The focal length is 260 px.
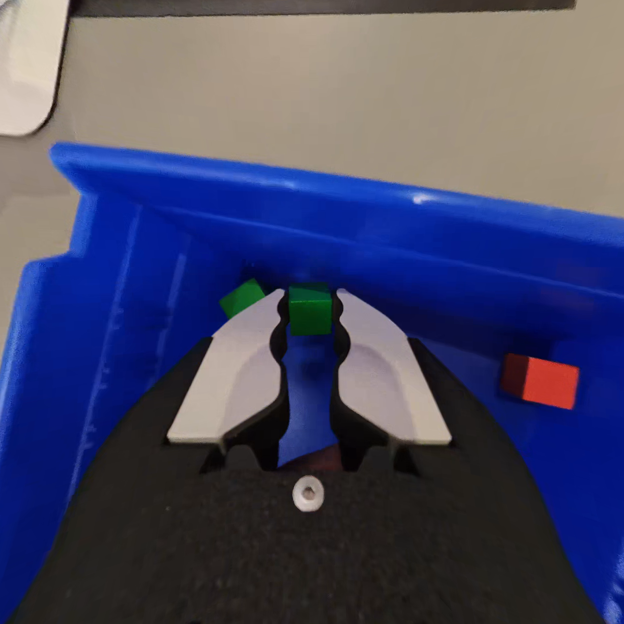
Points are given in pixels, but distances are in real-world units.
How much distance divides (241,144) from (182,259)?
102 mm

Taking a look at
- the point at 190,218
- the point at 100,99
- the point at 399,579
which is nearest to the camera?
the point at 399,579

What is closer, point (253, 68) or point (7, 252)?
point (253, 68)

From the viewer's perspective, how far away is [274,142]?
0.563 feet

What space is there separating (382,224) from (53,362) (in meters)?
0.112

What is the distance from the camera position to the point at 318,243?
0.094 m

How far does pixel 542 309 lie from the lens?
0.099m

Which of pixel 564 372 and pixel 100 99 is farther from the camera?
pixel 100 99

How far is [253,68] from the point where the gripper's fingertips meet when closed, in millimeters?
161

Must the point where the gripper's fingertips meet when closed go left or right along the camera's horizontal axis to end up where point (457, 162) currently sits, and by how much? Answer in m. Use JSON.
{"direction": "right", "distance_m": 0.085}

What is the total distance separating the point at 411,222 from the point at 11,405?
4.94 inches

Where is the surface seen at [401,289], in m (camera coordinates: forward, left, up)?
(0.123, -0.042, 0.011)

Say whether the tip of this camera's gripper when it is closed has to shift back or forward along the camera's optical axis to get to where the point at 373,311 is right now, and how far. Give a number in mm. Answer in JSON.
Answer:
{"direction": "back", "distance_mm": 35}

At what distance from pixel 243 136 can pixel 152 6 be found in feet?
0.408

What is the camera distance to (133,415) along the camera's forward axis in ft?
0.220

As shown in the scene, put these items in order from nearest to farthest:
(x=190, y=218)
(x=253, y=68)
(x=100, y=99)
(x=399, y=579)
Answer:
(x=399, y=579), (x=190, y=218), (x=253, y=68), (x=100, y=99)

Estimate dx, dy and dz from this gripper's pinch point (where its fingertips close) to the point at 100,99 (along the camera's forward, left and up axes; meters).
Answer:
(0.052, 0.157, 0.149)

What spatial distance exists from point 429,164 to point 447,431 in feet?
0.497

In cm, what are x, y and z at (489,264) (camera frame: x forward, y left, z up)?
(7.6, -5.1, 1.4)

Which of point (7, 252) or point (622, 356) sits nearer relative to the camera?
point (622, 356)

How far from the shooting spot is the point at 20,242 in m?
0.208

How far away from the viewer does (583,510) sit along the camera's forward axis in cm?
10.7

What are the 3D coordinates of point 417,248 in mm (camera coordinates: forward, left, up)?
(78, -31, 19)

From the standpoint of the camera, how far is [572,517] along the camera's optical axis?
0.363 ft

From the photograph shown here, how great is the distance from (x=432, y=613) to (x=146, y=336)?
0.404ft

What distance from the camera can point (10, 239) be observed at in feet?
0.687

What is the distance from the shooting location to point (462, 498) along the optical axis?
2.04 inches
